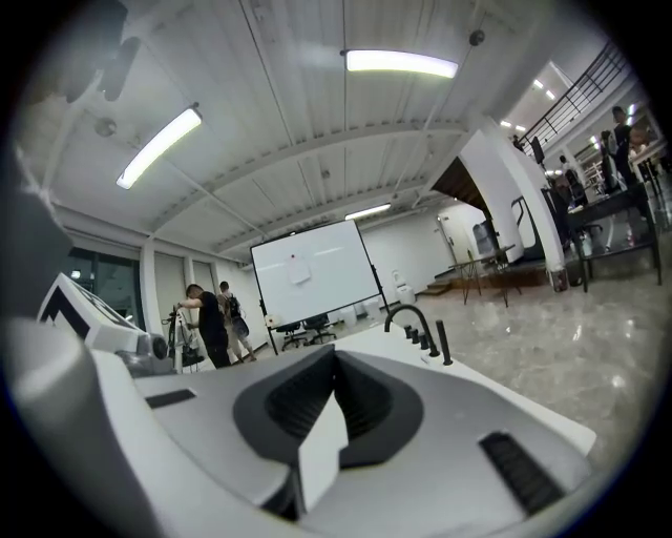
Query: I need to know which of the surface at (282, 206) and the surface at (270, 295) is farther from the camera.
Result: The surface at (282, 206).
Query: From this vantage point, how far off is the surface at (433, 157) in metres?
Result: 2.66m.
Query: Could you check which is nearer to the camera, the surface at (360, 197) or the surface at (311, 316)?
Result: The surface at (311, 316).
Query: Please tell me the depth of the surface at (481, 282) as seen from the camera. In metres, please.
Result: 2.65m.
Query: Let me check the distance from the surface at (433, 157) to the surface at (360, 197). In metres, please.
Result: 1.87m.
